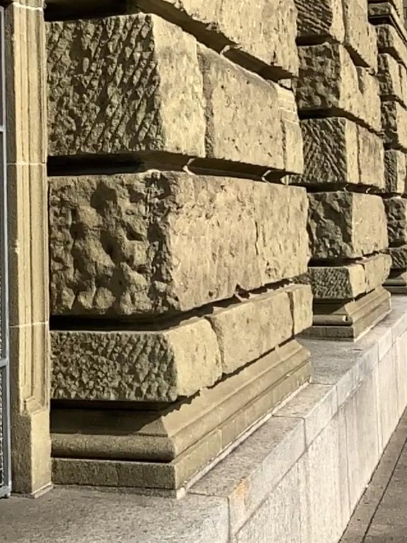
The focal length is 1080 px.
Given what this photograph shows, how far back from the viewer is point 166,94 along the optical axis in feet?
11.4

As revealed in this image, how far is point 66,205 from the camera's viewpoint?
11.0 ft

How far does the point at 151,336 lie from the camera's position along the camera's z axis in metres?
3.38

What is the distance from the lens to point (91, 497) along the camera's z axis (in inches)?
128

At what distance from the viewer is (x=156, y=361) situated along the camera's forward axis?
3393 mm

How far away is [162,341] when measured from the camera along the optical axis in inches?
134

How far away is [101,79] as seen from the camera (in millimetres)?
3391

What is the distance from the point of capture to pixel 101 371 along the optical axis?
3405 millimetres
